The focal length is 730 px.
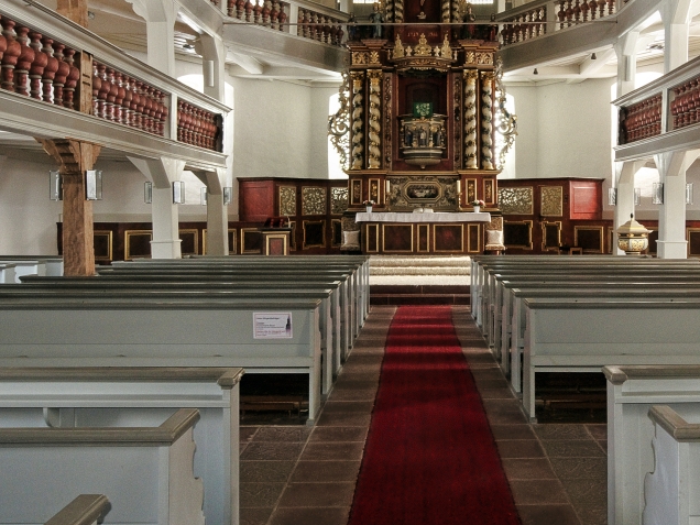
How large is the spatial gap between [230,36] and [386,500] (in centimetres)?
1127

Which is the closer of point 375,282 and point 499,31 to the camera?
point 375,282

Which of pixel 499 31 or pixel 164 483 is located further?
pixel 499 31

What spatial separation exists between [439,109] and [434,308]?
6.29 metres

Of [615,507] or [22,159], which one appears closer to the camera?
[615,507]

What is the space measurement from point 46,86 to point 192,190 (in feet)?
36.2

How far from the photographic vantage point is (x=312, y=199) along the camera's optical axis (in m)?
17.6

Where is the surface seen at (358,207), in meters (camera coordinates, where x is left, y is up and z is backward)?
(-0.20, 1.15, -15.23)

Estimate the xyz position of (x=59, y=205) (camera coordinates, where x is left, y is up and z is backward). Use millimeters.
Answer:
(6223, 1288, -16762)

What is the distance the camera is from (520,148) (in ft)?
58.9

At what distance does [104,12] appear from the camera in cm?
1381

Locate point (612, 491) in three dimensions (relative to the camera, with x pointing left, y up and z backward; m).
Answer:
(-1.04, -0.90, -2.88)

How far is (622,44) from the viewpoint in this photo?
12388mm

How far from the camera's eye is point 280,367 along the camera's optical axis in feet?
17.4

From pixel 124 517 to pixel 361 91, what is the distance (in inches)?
539

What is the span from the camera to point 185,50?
1559cm

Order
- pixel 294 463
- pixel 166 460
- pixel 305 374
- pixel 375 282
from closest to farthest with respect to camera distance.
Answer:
pixel 166 460
pixel 294 463
pixel 305 374
pixel 375 282

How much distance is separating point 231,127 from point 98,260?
4.70 metres

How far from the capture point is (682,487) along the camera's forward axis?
2159 millimetres

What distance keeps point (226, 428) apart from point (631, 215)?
11.1 metres

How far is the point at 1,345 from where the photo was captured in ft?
17.3

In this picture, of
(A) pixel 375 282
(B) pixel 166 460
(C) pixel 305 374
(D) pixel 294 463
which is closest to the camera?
(B) pixel 166 460

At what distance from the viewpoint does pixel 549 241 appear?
54.5 feet
